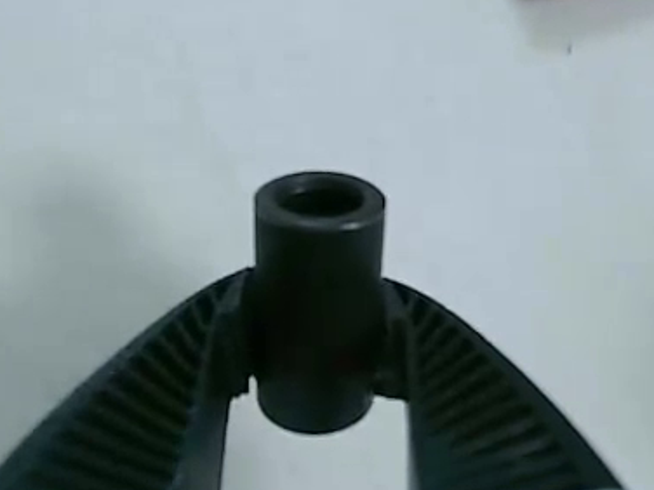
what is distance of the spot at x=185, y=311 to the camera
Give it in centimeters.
11.8 centimeters
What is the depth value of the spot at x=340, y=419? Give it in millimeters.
124 millimeters
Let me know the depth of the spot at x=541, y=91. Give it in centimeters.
19.6 centimeters
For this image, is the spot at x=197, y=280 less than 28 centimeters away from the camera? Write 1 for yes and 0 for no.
1
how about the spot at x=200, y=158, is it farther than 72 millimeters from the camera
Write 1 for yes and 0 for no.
1
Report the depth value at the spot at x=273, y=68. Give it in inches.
6.4 inches
